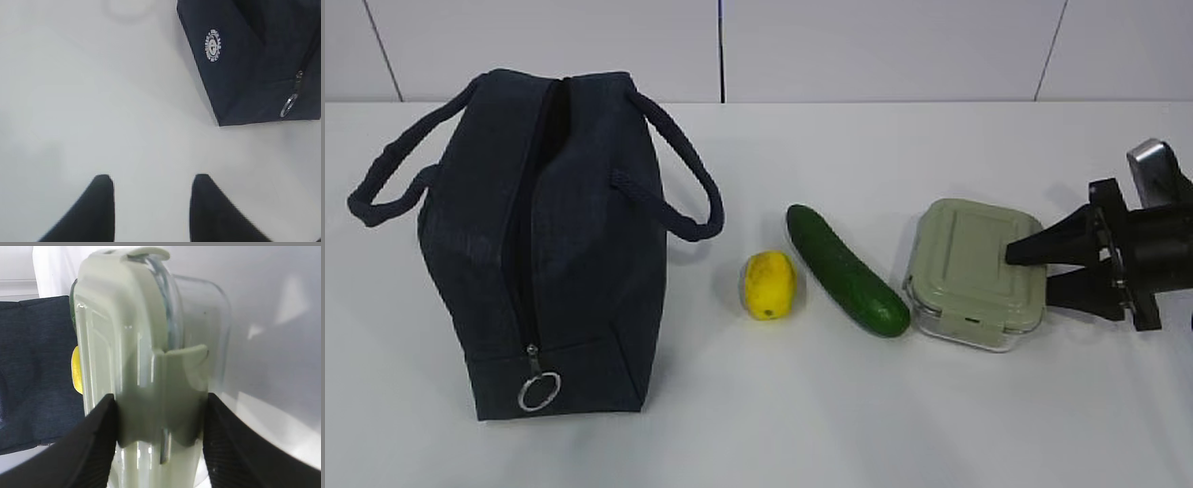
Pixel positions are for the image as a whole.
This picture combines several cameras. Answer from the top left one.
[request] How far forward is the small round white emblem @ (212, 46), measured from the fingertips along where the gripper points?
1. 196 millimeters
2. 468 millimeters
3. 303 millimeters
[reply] 3
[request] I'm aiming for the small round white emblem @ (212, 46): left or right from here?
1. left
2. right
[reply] 2
